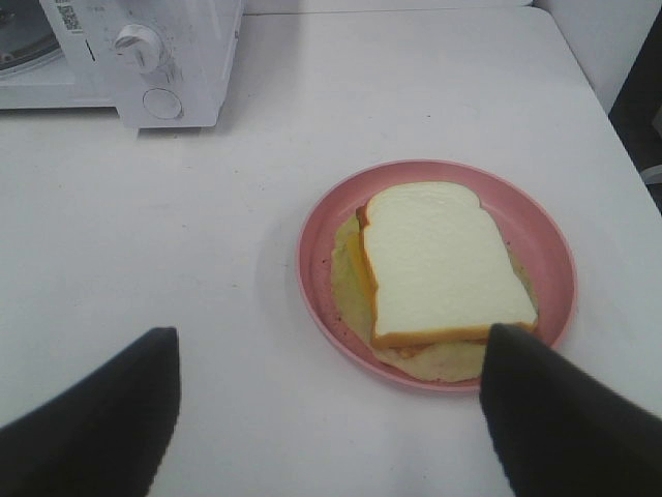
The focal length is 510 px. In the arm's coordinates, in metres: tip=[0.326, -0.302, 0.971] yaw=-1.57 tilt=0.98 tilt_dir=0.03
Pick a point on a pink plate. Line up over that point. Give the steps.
Pink plate: pixel (322, 260)
Where the gripper would land: below the picture
Gap right in the picture ≈ -0.010 m
Gap up in the picture ≈ 0.179 m
Picture right, in the arm's axes = (cos(yaw), sin(yaw)) = (cos(-1.57), sin(-1.57)) = (0.001, -1.000)
Picture up, in the arm's axes = (-sin(yaw), cos(yaw)) = (1.000, 0.001)
Move = gap right × picture right + gap up × picture up = -0.010 × (0.001, -1.000) + 0.179 × (1.000, 0.001) = (0.179, 0.010) m
New position = tip + move = (0.326, -0.302) + (0.179, 0.010) = (0.505, -0.292) m
Length of the move = √(0.179² + 0.010²) = 0.179 m
Lined up before the move (within 0.02 m)? 0.179 ≥ 0.02, so no
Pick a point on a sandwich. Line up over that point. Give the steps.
Sandwich: pixel (434, 264)
Where the gripper would land: below the picture
Gap right in the picture ≈ 0.071 m
Gap up in the picture ≈ 0.144 m
Picture right, in the arm's axes = (cos(yaw), sin(yaw)) = (cos(-1.57), sin(-1.57)) = (0.001, -1.000)
Picture up, in the arm's axes = (-sin(yaw), cos(yaw)) = (1.000, 0.001)
Move = gap right × picture right + gap up × picture up = 0.071 × (0.001, -1.000) + 0.144 × (1.000, 0.001) = (0.144, -0.071) m
New position = tip + move = (0.326, -0.302) + (0.144, -0.071) = (0.470, -0.373) m
Length of the move = √(0.144² + (-0.071)²) = 0.161 m
Lined up before the move (within 0.02 m)? 0.161 ≥ 0.02, so no
